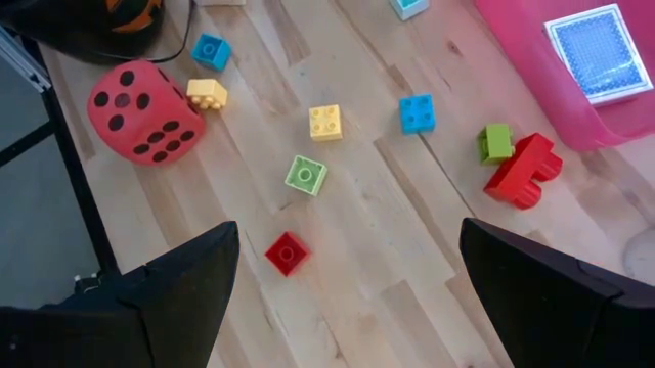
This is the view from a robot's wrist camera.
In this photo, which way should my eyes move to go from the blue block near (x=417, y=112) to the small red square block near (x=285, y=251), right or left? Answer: left
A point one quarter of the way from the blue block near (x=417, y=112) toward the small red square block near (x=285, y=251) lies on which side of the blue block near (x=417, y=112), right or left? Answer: left
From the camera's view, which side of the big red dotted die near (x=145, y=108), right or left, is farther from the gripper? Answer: left
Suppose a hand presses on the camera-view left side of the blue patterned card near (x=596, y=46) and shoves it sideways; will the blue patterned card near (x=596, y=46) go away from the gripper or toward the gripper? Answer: away from the gripper
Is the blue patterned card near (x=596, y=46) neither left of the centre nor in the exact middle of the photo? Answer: yes
